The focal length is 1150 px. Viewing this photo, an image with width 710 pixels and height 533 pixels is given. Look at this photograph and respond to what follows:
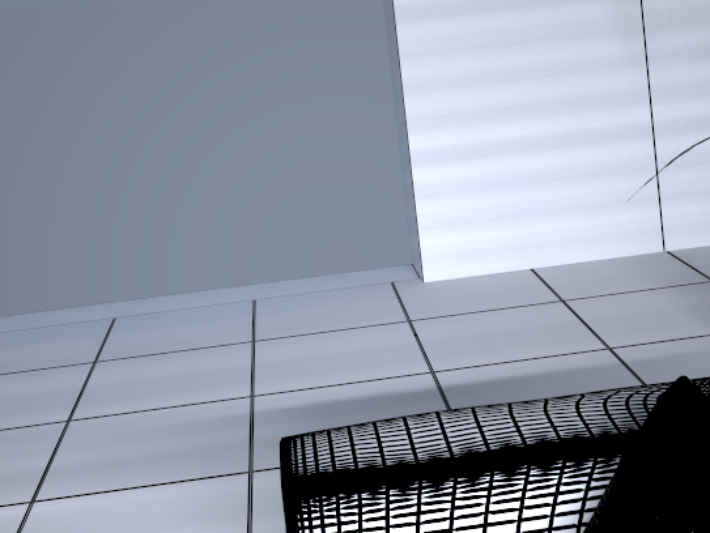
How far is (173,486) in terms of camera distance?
3.30 meters

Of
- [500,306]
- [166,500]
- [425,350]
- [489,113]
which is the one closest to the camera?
[166,500]

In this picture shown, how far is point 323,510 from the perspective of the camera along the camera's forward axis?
1898 mm

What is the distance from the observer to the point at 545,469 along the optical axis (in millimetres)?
1910

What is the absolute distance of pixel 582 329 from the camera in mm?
4210

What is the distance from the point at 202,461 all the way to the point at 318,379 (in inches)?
26.5

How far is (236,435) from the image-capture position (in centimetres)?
361

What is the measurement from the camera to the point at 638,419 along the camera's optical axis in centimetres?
198

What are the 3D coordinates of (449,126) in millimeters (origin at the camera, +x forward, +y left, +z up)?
(4904, -403, 596)

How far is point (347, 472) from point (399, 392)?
1.90 m

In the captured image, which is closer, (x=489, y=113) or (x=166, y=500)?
(x=166, y=500)

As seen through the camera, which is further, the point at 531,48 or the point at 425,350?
the point at 531,48

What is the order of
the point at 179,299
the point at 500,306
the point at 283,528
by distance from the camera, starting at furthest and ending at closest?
the point at 179,299
the point at 500,306
the point at 283,528

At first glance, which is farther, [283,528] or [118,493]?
[118,493]

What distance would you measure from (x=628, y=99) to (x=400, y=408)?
1997mm

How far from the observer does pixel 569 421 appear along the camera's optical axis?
6.53 ft

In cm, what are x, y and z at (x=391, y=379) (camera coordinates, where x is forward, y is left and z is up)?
(393, -12, -37)

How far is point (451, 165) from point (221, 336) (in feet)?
3.99

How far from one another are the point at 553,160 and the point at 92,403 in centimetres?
219

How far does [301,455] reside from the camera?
199cm

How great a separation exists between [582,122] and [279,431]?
212cm

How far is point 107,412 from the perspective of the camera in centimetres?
393

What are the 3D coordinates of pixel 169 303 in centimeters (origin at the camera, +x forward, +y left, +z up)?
(520, 82, -16)
